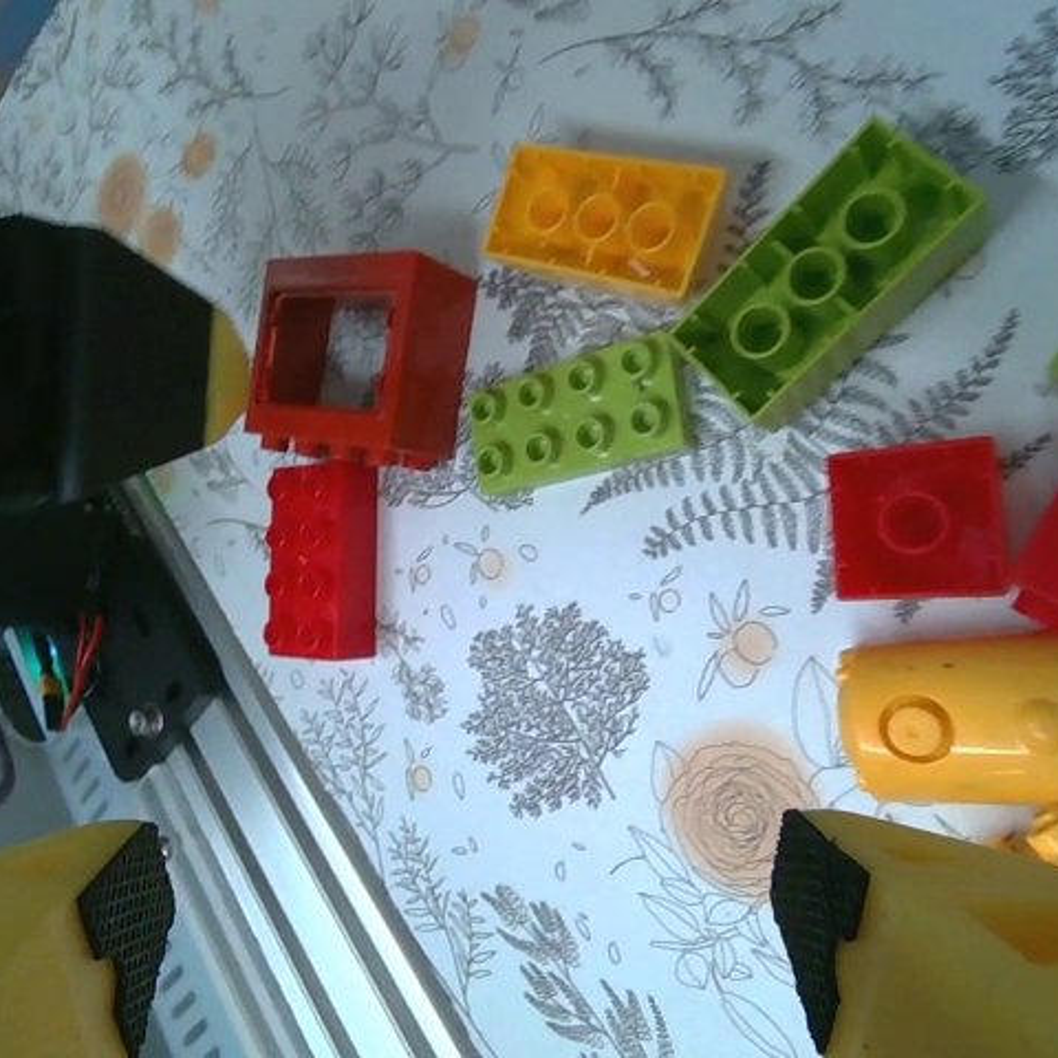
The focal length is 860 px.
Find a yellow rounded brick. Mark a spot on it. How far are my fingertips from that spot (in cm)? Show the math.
Where the fingertips would meet: at (471, 856), depth ≈ 9.3 cm
Yellow rounded brick: at (973, 717), depth ≈ 16.1 cm
Forward = object depth - fingertip depth = 16.1 - 9.3 = 6.8 cm
Right of the fingertips ≈ 9.6 cm
Down from the fingertips ≈ 0.0 cm
Total distance = √(forward² + right² + down²) = √(6.8² + 9.6² + 0.0²) = 11.8 cm
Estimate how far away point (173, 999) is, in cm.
33.5
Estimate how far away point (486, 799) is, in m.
0.258
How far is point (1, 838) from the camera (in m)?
0.418
